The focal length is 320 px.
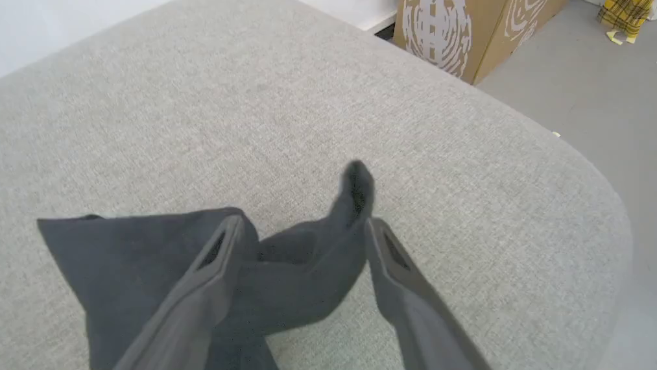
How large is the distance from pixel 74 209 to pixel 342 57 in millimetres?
240

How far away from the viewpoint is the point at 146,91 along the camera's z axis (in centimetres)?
27.5

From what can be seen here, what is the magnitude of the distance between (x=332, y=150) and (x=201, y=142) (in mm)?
97

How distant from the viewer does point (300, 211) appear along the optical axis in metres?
0.189

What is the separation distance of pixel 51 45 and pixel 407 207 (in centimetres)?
51.9

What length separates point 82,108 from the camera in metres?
0.266

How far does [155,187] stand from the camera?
0.674ft

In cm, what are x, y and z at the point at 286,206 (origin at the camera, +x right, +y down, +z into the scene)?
(-2.5, 1.3, 19.1)

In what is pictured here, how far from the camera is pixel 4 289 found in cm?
16.3

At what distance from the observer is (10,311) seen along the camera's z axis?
15.6 centimetres

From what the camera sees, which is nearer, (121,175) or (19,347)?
(19,347)

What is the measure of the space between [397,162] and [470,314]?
97 mm

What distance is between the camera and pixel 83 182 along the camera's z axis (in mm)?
211

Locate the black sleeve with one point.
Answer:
(150, 270)

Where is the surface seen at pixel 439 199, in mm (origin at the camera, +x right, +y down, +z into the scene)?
(66, 9, 199)

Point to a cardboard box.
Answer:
(476, 10)

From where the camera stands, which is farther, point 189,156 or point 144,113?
point 144,113

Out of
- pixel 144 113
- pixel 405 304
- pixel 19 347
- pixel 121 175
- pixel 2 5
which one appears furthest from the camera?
pixel 2 5

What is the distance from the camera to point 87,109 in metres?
0.264
